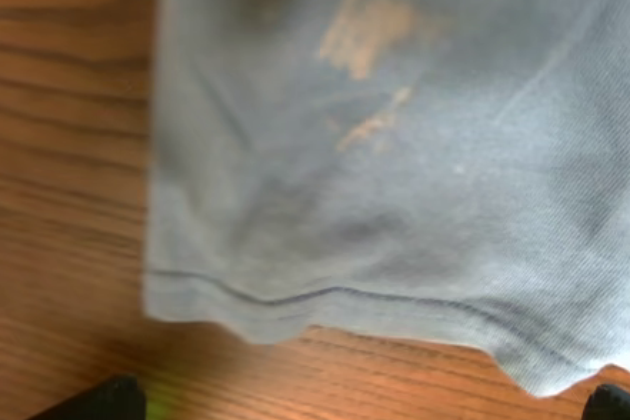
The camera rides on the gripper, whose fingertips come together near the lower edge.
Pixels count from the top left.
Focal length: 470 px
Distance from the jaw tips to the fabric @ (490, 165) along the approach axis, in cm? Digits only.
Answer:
4.5
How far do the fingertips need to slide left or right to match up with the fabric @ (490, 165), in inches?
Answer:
1.3 to the right
